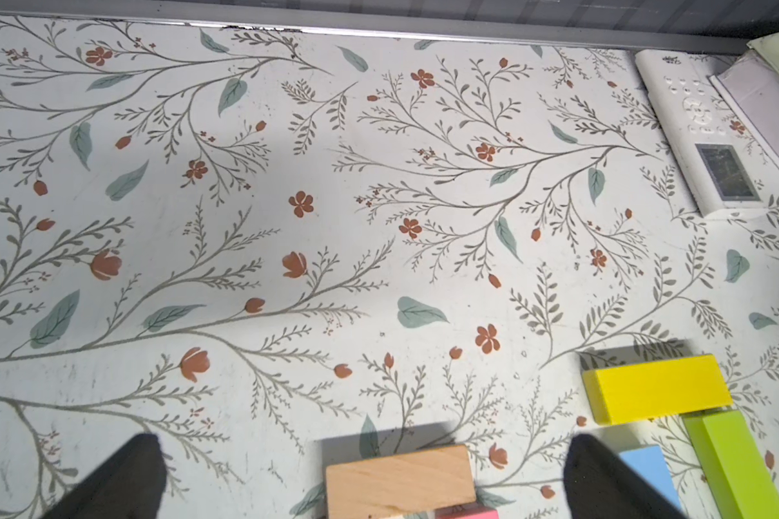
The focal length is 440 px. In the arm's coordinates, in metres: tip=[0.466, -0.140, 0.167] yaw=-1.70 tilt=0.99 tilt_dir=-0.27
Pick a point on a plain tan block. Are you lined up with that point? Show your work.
Plain tan block: pixel (415, 481)
Spot straight below the gripper: (304, 461)
Offset right in the image ≈ 0.055 m
Offset up in the image ≈ -0.009 m
Image right, in the arm's axes = (cos(yaw), sin(yaw)) = (cos(-1.70), sin(-1.70)) = (-0.129, -0.992)
Image up, in the arm's axes = (-sin(yaw), cos(yaw)) = (0.992, -0.129)
Move = offset right · image right + offset up · image up = 0.055 · (-0.129, -0.992) + (-0.009) · (0.992, -0.129) = (-0.016, -0.053) m
New position = tip + move = (0.466, -0.140) + (-0.016, -0.053) = (0.450, -0.193) m
Length of the move = √((-0.016)² + (-0.053)²) = 0.055 m
Lined up (within 0.02 m)? 0.055 ≥ 0.02, so no
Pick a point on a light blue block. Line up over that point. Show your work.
Light blue block: pixel (647, 460)
Spot straight below the gripper: (304, 461)
Offset right in the image ≈ 0.190 m
Offset up in the image ≈ -0.002 m
Image right, in the arm's axes = (cos(yaw), sin(yaw)) = (cos(-1.70), sin(-1.70)) = (-0.129, -0.992)
Image up, in the arm's axes = (-sin(yaw), cos(yaw)) = (0.992, -0.129)
Move = offset right · image right + offset up · image up = 0.190 · (-0.129, -0.992) + (-0.002) · (0.992, -0.129) = (-0.026, -0.188) m
New position = tip + move = (0.466, -0.140) + (-0.026, -0.188) = (0.440, -0.328) m
Length of the move = √((-0.026)² + (-0.188)²) = 0.190 m
Lined up already (within 0.02 m)? 0.190 ≥ 0.02, so no
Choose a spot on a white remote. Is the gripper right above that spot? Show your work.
White remote: pixel (694, 111)
Spot straight below the gripper: (304, 461)
Offset right in the image ≈ 0.315 m
Offset up in the image ≈ 0.243 m
Image right, in the arm's axes = (cos(yaw), sin(yaw)) = (cos(-1.70), sin(-1.70)) = (-0.129, -0.992)
Image up, in the arm's axes = (-sin(yaw), cos(yaw)) = (0.992, -0.129)
Move = offset right · image right + offset up · image up = 0.315 · (-0.129, -0.992) + 0.243 · (0.992, -0.129) = (0.200, -0.344) m
New position = tip + move = (0.466, -0.140) + (0.200, -0.344) = (0.666, -0.484) m
Length of the move = √(0.200² + (-0.344)²) = 0.398 m
Lined up (within 0.02 m)? 0.398 ≥ 0.02, so no
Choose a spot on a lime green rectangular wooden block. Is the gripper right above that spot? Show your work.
Lime green rectangular wooden block: pixel (742, 487)
Spot straight below the gripper: (304, 461)
Offset right in the image ≈ 0.248 m
Offset up in the image ≈ -0.014 m
Image right, in the arm's axes = (cos(yaw), sin(yaw)) = (cos(-1.70), sin(-1.70)) = (-0.129, -0.992)
Image up, in the arm's axes = (-sin(yaw), cos(yaw)) = (0.992, -0.129)
Move = offset right · image right + offset up · image up = 0.248 · (-0.129, -0.992) + (-0.014) · (0.992, -0.129) = (-0.046, -0.244) m
New position = tip + move = (0.466, -0.140) + (-0.046, -0.244) = (0.420, -0.384) m
Length of the move = √((-0.046)² + (-0.244)²) = 0.248 m
Lined up (within 0.02 m)? 0.248 ≥ 0.02, so no
